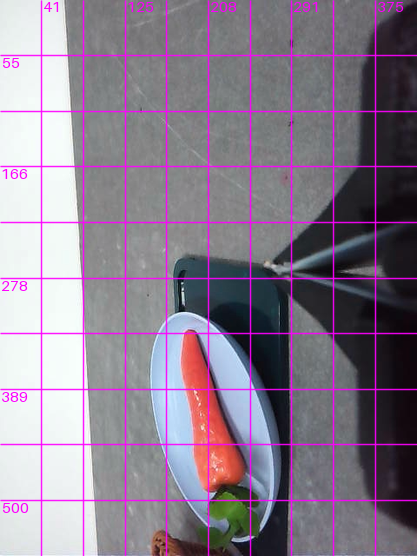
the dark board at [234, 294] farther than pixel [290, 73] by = 7 centimeters
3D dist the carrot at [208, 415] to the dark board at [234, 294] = 11 centimeters
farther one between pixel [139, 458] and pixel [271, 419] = Pixel [139, 458]
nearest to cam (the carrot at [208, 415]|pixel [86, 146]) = The carrot at [208, 415]
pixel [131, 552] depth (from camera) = 64 centimeters
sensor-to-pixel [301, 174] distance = 27 centimeters
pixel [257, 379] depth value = 29 centimeters
